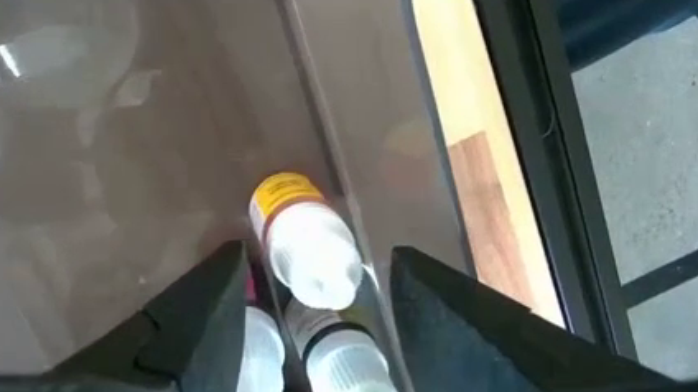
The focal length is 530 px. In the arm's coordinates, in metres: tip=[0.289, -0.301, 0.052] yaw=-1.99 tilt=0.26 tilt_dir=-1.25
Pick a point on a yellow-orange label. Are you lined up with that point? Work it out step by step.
Yellow-orange label: pixel (287, 186)
Going straight down, the gripper lands at: (320, 265)
Gap right in the picture ~ -0.002 m
Gap up in the picture ~ 0.012 m
Picture right, in the arm's axes = (cos(yaw), sin(yaw)) = (cos(-1.99), sin(-1.99)) = (-0.407, -0.913)
Picture up, in the arm's axes = (-sin(yaw), cos(yaw)) = (0.913, -0.407)
Move = gap right * picture right + gap up * picture up = -0.002 * (-0.407, -0.913) + 0.012 * (0.913, -0.407) = (0.012, -0.003) m
Target = tip + move = (0.289, -0.301) + (0.012, -0.003) = (0.301, -0.304) m
Distance to move = sqrt(0.012**2 + (-0.003)**2) = 0.012 m
Lined up (within 0.02 m)? 0.012 < 0.02, so yes
